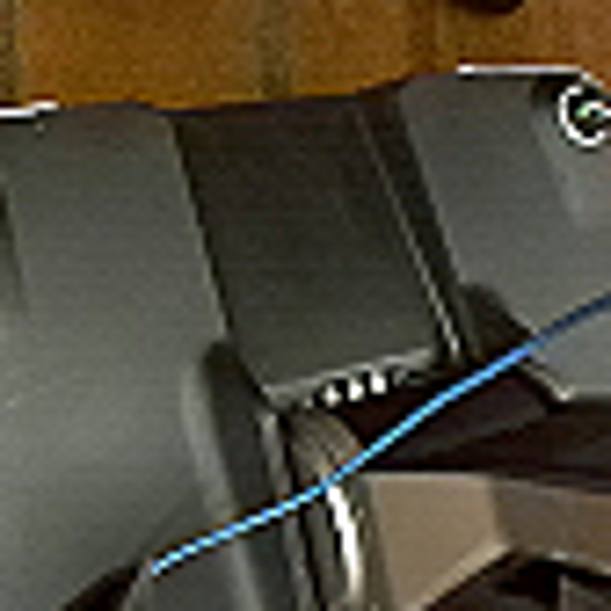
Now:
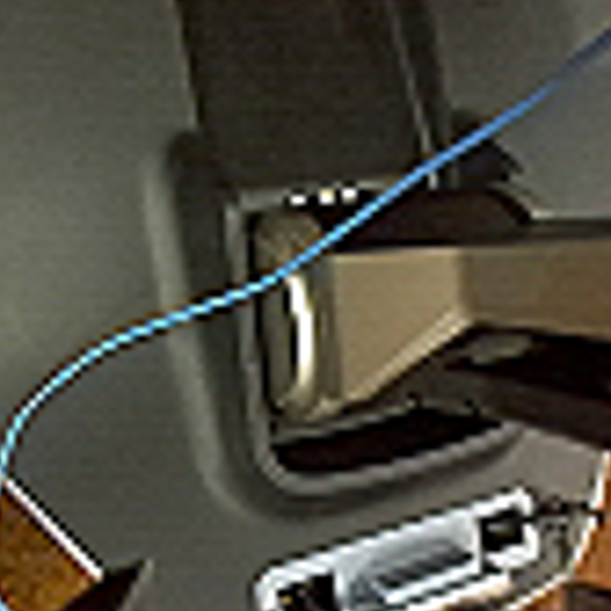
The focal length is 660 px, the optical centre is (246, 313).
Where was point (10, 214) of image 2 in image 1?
[61, 439]
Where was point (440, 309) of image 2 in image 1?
[478, 534]
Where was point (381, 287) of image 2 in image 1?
[419, 513]
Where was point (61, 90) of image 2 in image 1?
[102, 320]
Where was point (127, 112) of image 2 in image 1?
[162, 332]
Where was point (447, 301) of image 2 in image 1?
[484, 527]
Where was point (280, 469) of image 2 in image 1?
out of view
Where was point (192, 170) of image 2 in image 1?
[226, 382]
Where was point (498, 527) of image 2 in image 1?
out of view
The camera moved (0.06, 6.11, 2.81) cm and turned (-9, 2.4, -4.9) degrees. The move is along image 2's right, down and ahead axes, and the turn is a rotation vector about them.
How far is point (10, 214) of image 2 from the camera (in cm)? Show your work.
Match in image 1: (61, 439)
Lens distortion: small
With the camera's turn undone = (61, 439) rotated by (9, -2.4, 4.9) degrees = (28, 318)
Disparity in y = 318 - 214 = 104 px
Pixels from centre = 318 - 313 = 5 px
Depth = (focal length × move down - pixels from centre × move ahead) / disparity = (660 × 6.11 - 5 × 2.81) / 104 = (4032.6 - 14.05) / 104 = 4018.55 / 104 = 38.6 cm
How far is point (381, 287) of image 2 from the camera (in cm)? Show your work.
Match in image 1: (419, 513)
Lens distortion: small
With the camera's turn undone = (419, 513) rotated by (9, -2.4, 4.9) degrees = (372, 415)
Disparity in y = 415 - 287 = 128 px
Pixels from centre = 415 - 313 = 102 px
Depth = (focal length × move down - pixels from centre × move ahead) / disparity = (660 × 6.11 - 102 × 2.81) / 128 = (4032.6 - 286.62) / 128 = 3745.98 / 128 = 29.3 cm
